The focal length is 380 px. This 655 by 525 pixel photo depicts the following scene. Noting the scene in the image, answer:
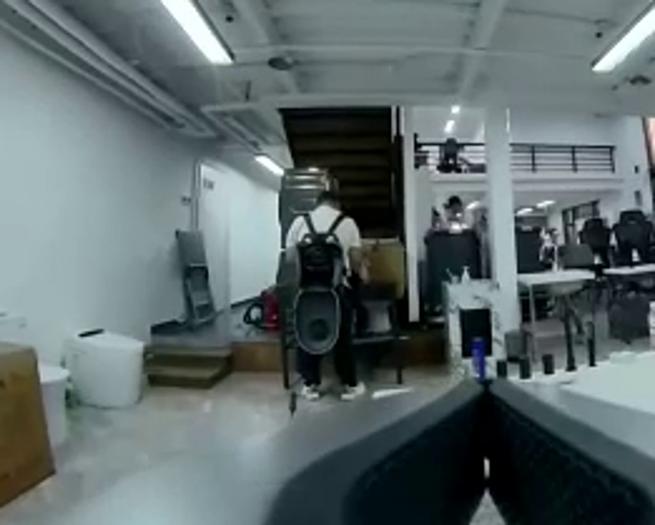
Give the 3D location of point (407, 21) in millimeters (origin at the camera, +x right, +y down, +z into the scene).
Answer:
(500, -1826, 2493)

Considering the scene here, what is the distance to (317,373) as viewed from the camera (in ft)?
9.812

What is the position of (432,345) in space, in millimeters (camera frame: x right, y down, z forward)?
(919, 778, 3387)

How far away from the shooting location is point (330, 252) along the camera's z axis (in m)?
2.736

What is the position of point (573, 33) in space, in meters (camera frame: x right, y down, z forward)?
(1.858, -1.847, 2.218)

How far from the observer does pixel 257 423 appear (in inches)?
101.34

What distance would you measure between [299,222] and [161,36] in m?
1.917

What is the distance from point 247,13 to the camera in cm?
234.7

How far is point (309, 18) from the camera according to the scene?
2.608 m

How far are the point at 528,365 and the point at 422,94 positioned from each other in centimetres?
304.8

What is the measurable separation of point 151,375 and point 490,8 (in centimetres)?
391.7

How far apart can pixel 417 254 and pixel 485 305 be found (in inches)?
41.24

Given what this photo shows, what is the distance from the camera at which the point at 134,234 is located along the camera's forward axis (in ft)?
12.580

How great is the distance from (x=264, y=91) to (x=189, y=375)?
9.062 feet

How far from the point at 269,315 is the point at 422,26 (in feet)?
10.383

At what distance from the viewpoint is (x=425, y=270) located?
3.773m

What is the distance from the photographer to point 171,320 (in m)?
4.483

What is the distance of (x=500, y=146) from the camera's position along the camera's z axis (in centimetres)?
329.2
